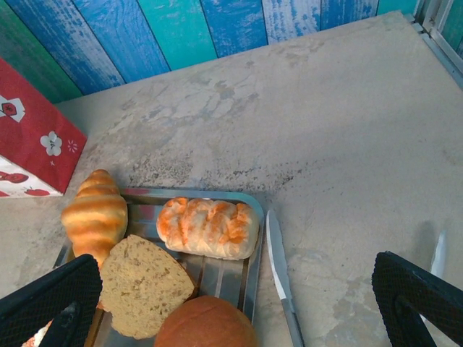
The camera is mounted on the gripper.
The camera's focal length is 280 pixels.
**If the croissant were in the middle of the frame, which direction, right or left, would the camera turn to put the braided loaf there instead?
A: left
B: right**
B

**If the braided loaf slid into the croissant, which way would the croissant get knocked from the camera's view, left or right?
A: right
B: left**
B

